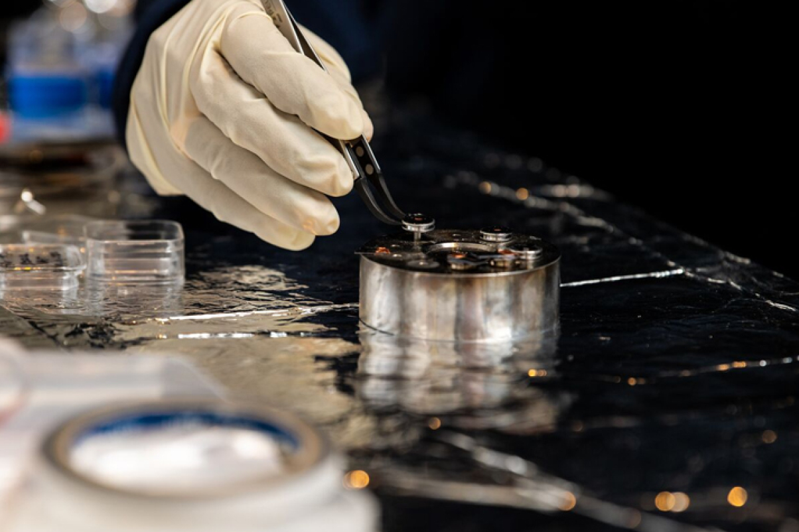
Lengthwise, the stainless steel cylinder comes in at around 80 millimeters.
